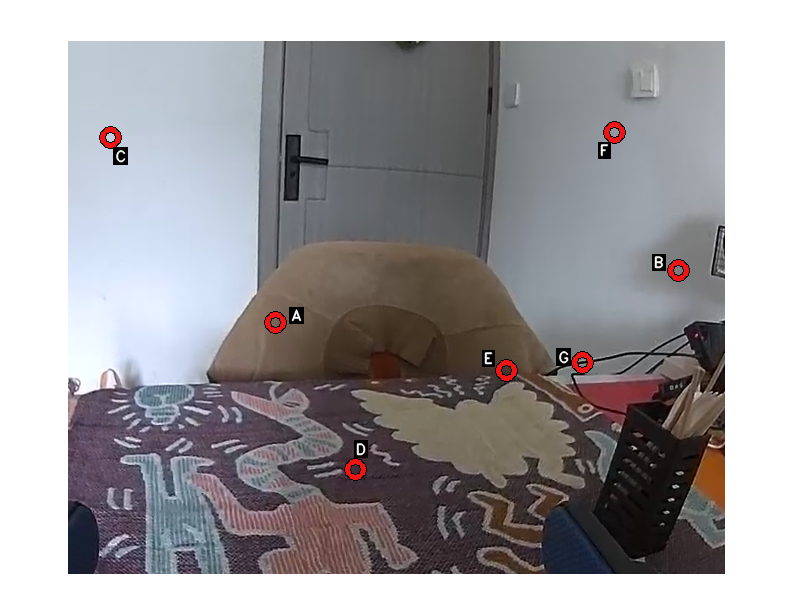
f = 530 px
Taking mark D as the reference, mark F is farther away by 0.806 m.
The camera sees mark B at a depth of 1.133 m.
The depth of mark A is 0.867 m.
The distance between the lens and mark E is 0.881 m.
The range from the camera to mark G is 1.500 m.
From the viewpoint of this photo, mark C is 1.568 m away.
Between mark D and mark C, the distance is 1.589 m.
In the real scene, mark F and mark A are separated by 1.062 m, point to point.
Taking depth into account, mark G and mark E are 0.721 m apart.
